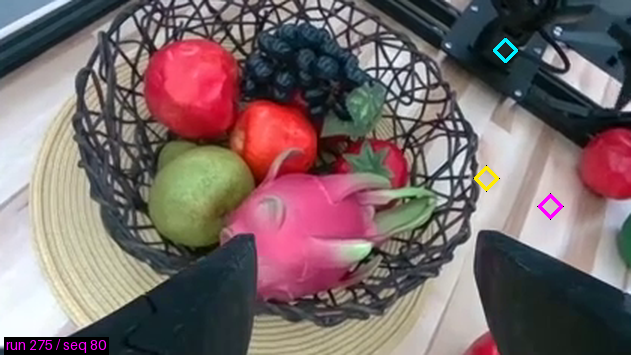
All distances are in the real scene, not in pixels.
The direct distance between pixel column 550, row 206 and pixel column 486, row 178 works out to 9 centimetres.
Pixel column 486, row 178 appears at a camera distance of 55 centimetres.
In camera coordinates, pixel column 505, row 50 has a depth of 60 centimetres.
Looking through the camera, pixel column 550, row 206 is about 56 centimetres away.
